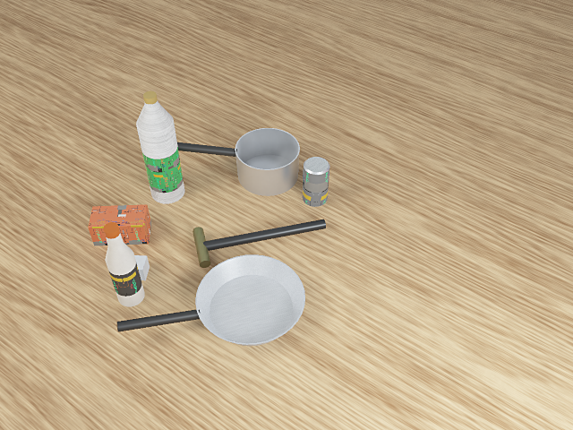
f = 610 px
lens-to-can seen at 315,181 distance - 1.52 meters
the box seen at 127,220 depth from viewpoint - 1.46 meters
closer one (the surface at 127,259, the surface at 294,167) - The surface at 127,259
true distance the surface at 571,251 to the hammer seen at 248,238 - 0.79 meters
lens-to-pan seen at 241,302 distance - 1.38 meters
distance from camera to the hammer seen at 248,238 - 1.48 meters
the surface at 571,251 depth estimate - 1.49 meters
